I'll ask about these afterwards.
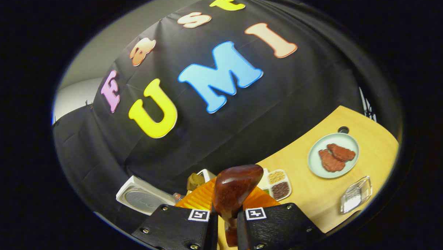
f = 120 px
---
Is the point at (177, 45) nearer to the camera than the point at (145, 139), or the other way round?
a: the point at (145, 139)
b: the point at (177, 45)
b: the point at (177, 45)
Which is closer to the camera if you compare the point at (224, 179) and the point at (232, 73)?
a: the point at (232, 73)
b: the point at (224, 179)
b: the point at (224, 179)
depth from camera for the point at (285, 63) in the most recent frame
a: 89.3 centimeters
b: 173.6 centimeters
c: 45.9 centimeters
c: 45.9 centimeters
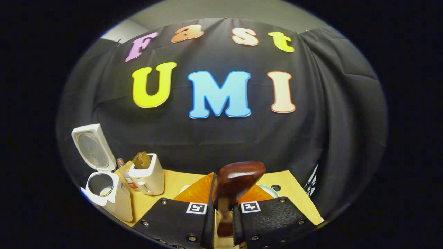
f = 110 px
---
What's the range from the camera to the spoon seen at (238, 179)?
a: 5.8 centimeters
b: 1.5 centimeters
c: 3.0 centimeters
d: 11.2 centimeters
a: 5.8 centimeters
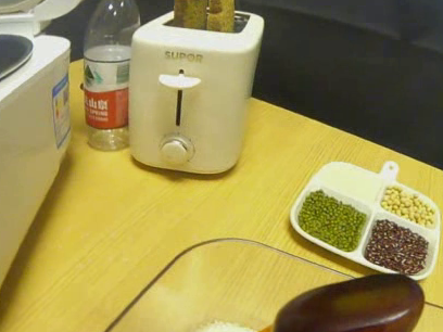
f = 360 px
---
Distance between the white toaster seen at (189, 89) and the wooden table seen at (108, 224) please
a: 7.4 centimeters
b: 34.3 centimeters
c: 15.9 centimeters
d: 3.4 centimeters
c: 15.9 centimeters
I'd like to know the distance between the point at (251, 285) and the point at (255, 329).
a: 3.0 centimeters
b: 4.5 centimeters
b: 4.5 centimeters
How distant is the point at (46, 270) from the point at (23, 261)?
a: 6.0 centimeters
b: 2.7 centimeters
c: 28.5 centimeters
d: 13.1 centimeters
b: 2.7 centimeters
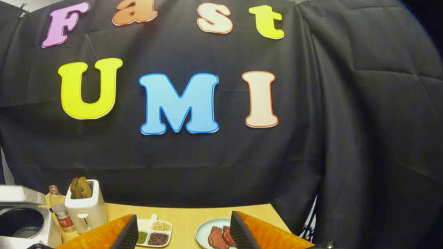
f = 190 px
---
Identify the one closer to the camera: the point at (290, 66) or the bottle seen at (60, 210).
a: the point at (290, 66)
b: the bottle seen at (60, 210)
b: the bottle seen at (60, 210)
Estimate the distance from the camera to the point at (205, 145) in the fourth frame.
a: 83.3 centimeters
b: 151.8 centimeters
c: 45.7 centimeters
a: 83.3 centimeters
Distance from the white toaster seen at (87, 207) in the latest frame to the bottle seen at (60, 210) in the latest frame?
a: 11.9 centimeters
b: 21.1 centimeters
a: 11.9 centimeters
